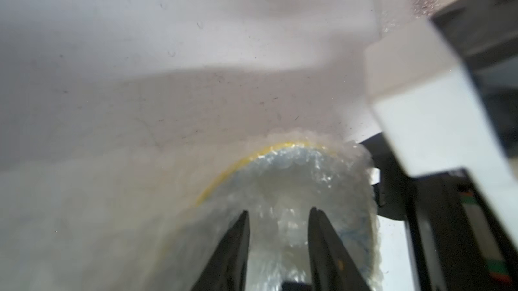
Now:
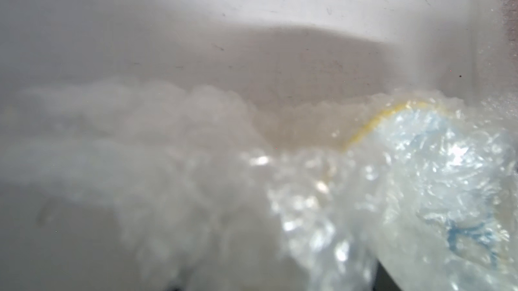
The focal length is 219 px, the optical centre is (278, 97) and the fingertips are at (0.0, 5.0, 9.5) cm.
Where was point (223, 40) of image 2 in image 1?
[65, 82]
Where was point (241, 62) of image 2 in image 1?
[94, 99]
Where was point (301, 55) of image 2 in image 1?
[169, 77]
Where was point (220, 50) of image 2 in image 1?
[64, 92]
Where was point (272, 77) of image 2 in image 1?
[136, 106]
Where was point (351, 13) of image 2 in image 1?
[228, 21]
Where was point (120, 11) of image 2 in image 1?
out of view
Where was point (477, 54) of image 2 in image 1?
[383, 32]
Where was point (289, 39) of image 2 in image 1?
[152, 64]
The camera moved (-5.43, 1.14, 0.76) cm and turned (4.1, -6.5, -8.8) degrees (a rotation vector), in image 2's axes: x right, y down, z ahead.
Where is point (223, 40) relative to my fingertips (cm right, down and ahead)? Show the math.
In image 1: (65, 82)
Lens distortion: small
Without the rotation = (65, 82) rotated by (-4.1, 6.5, 8.8) degrees = (113, 71)
Disparity in x = 113 − 223 = -110 px
Pixels from centre = 113 − 278 = -165 px
Depth = (focal length × move right − pixels from centre × move ahead) / disparity = (219 × (-5.43) − (-165) × 0.76) / (-110) = (-1189.17 − (-125.4)) / (-110) = -1063.77 / (-110) = 9.7 cm
Right of the camera ≈ -2.5 cm
Down from the camera ≈ -2.3 cm
Offset = (right, down, depth) − fingertips = (-2.5, -2.3, 9.7) − (0.0, 5.0, 9.5) = (-2.5, -7.3, 0.2) cm
Would the fingertips close on that exact spot? no
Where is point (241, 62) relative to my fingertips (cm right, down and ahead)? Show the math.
In image 1: (94, 99)
Lens distortion: small
Without the rotation = (94, 99) rotated by (-4.1, 6.5, 8.8) degrees = (133, 90)
Disparity in x = 133 − 241 = -108 px
Pixels from centre = 133 − 278 = -145 px
Depth = (focal length × move right − pixels from centre × move ahead) / disparity = (219 × (-5.43) − (-145) × 0.76) / (-108) = (-1189.17 − (-110.2)) / (-108) = -1078.97 / (-108) = 10.0 cm
Right of the camera = (x − centre x) × depth / focal length = (241 − 278) × 10.0 / 219 = -1.7 cm
Down from the camera = (y − centre y) × depth / focal length = (62 − 97) × 10.0 / 219 = -1.6 cm
Offset = (right, down, depth) − fingertips = (-1.7, -1.6, 10.0) − (0.0, 5.0, 9.5) = (-1.7, -6.6, 0.5) cm
Would the fingertips close on that exact spot? no
